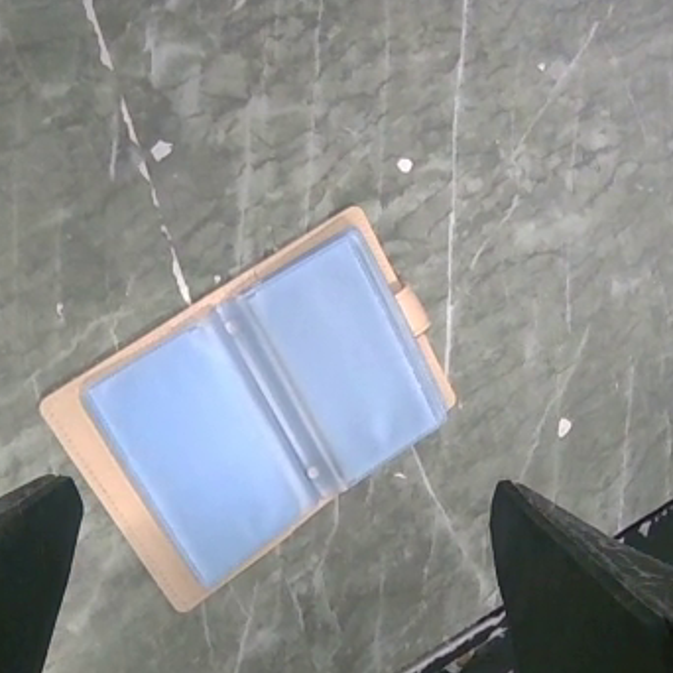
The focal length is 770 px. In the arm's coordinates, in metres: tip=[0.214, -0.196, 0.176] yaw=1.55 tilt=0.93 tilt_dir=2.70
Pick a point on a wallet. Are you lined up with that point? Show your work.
Wallet: pixel (252, 404)
Spot straight below the gripper: (122, 433)
Error right in the picture ≈ 0.053 m
Error up in the picture ≈ 0.010 m
Picture right, in the arm's axes = (cos(yaw), sin(yaw)) = (cos(1.55), sin(1.55)) = (0.021, 1.000)
Picture up, in the arm's axes = (-sin(yaw), cos(yaw)) = (-1.000, 0.021)
Move = error right · picture right + error up · picture up = 0.053 · (0.021, 1.000) + 0.010 · (-1.000, 0.021) = (-0.009, 0.053) m
Target = tip + move = (0.214, -0.196) + (-0.009, 0.053) = (0.205, -0.143) m
Distance to move = √((-0.009)² + 0.053²) = 0.054 m
Lined up (within 0.02 m)? 0.054 ≥ 0.02, so no
